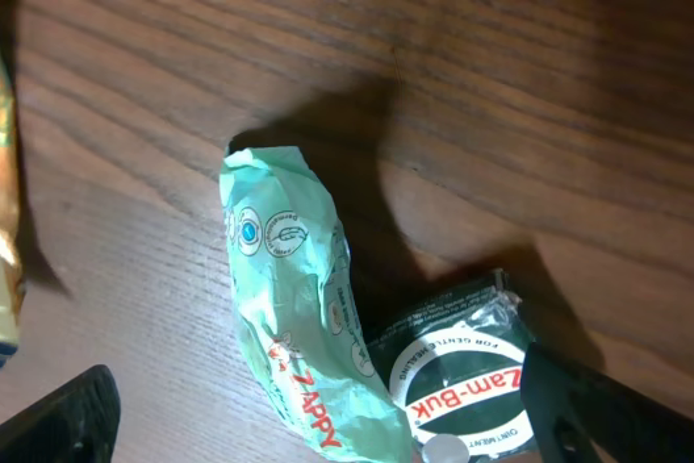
(1) How far should I advance the hand so its fingertips are level with the small dark green packet? (in m) Round it.
Solution: 0.05
(2) Camera view: the small dark green packet left or right of the gripper?
Solution: right
